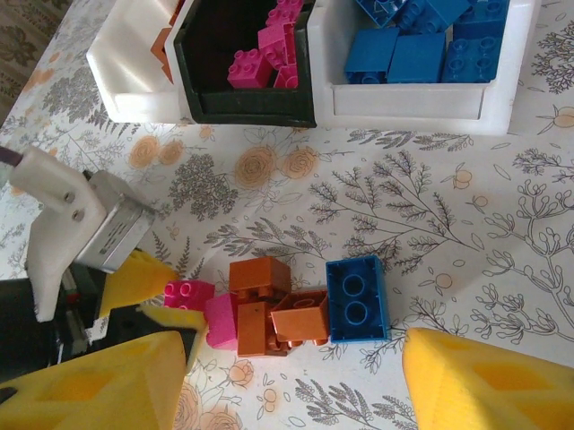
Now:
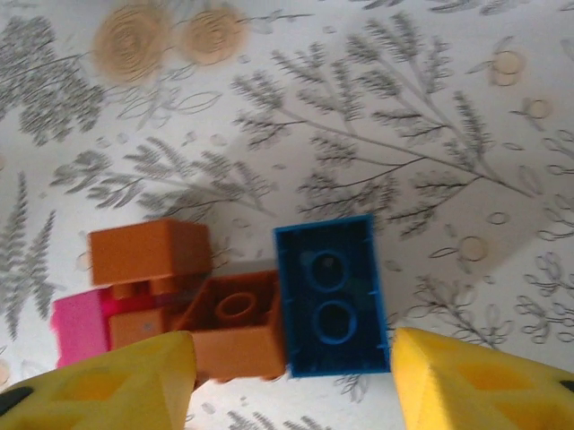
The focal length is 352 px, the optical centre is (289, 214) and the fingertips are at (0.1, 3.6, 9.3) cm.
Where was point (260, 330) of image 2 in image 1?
[315, 308]
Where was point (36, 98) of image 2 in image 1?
[200, 195]
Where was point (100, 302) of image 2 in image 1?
[232, 298]
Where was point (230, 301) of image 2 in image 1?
[300, 302]
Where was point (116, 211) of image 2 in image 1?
[239, 258]
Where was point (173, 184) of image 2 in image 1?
[272, 243]
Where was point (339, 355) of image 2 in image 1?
[358, 331]
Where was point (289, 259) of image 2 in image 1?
[332, 278]
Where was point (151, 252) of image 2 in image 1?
[260, 273]
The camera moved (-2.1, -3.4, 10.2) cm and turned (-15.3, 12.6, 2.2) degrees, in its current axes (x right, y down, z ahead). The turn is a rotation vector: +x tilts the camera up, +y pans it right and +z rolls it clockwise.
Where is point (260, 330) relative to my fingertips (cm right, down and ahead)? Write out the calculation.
Match in image 1: (315, 308)
Lens distortion: small
Without the rotation = (315, 308) rotated by (15.3, -12.6, -2.2) degrees = (239, 212)
Shift in y = 212 - 330 = -118 px
Pixels from centre = 212 - 214 = -2 px
Depth = (focal length * move down - pixels from centre * move ahead) / shift = (352 * (-3.4) - (-2) * 10.2) / (-118) = (-1196.8 - (-20.4)) / (-118) = -1176.4 / (-118) = 10.0 cm
Right of the camera = (x - centre x) * depth / focal length = (260 - 289) * 10.0 / 352 = -0.8 cm
Down from the camera = (y - centre y) * depth / focal length = (330 - 214) * 10.0 / 352 = 3.3 cm
From the fingertips = (right, down, depth) - fingertips = (-0.8, 3.3, 10.0) - (0.1, 3.6, 9.3) = (-0.9, -0.3, 0.7) cm
Between the fingers? maybe
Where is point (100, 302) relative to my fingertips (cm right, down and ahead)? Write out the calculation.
Match in image 1: (232, 298)
Lens distortion: small
Without the rotation = (232, 298) rotated by (15.3, -12.6, -2.2) degrees = (152, 208)
Shift in y = 208 - 302 = -94 px
Pixels from centre = 208 - 214 = -6 px
Depth = (focal length * move down - pixels from centre * move ahead) / shift = (352 * (-3.4) - (-6) * 10.2) / (-94) = (-1196.8 - (-61.2)) / (-94) = -1135.6 / (-94) = 12.1 cm
Right of the camera = (x - centre x) * depth / focal length = (100 - 289) * 12.1 / 352 = -6.5 cm
Down from the camera = (y - centre y) * depth / focal length = (302 - 214) * 12.1 / 352 = 3.0 cm
From the fingertips = (right, down, depth) - fingertips = (-6.5, 3.0, 12.1) - (0.1, 3.6, 9.3) = (-6.6, -0.6, 2.8) cm
Between the fingers? no
